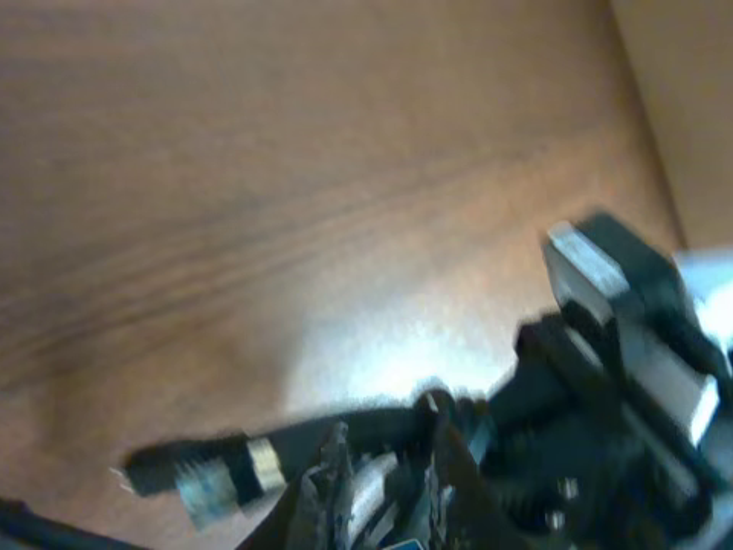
Depth of the spot at [616, 456] from the viewer (centimetres)? A rough figure will do.
It's 16 cm away.

How far is the spot at [188, 116] from me, looking through this camera (centimetres)? A rough figure will do.
29 cm, roughly.

how far is the spot at [594, 303] from the spot at [584, 145] in real life
Report lengths in centimetres. A rough figure will do.
Around 53 cm, point to point.

Please verify whether the lens is less than 12 cm from the spot at [594, 303]. Return a boolean.
false

In this picture, how far from the camera is the spot at [584, 145] (centimetres)? A rough figure will do.
Roughly 61 cm.

Is the spot at [0, 107] or the spot at [264, 141] the nearer one?
The spot at [0, 107].

